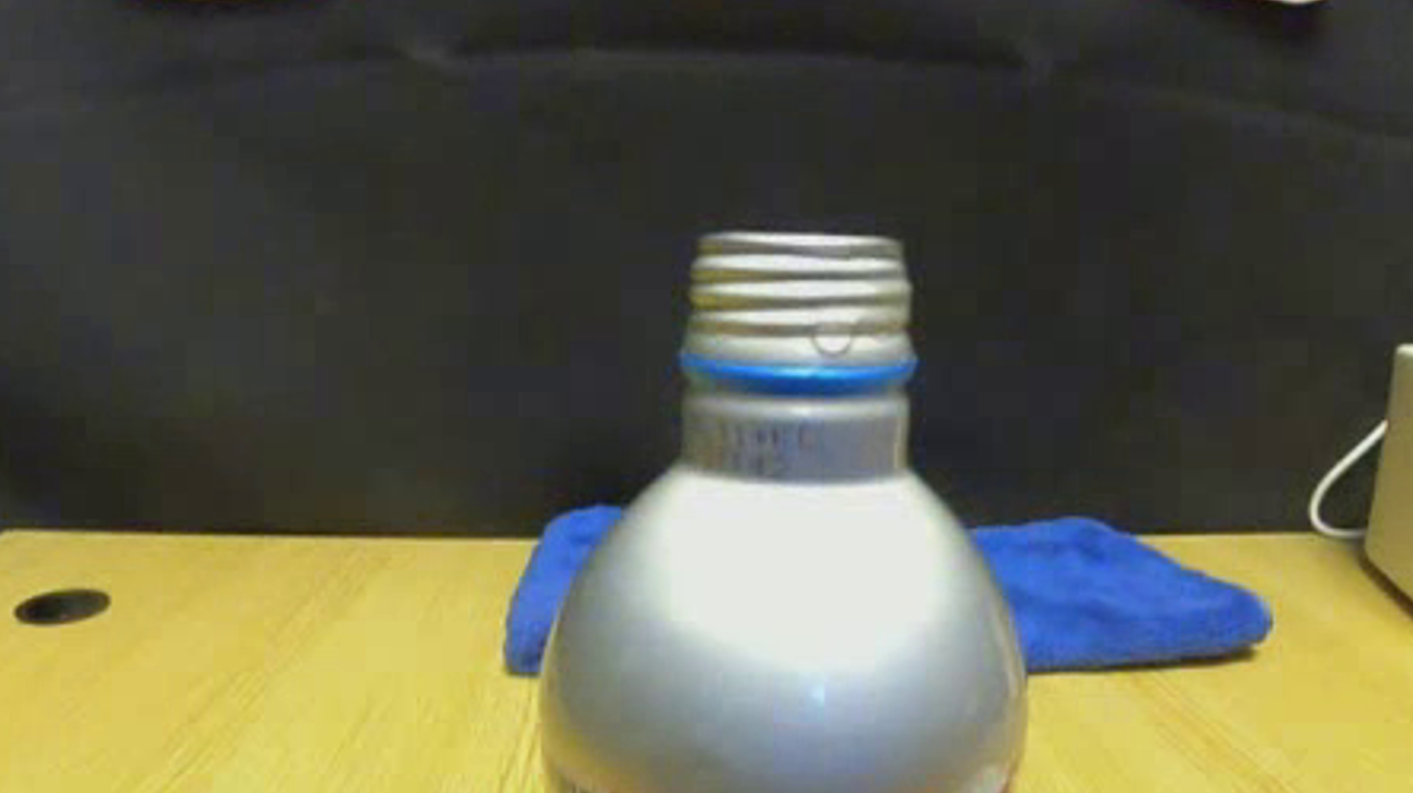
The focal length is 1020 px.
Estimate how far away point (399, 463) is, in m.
0.589
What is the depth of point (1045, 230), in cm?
55.4
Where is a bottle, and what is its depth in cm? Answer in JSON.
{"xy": [787, 641], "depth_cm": 10.6}
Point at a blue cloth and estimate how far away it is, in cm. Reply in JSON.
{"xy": [1112, 609], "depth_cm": 44.8}
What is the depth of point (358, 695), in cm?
40.3
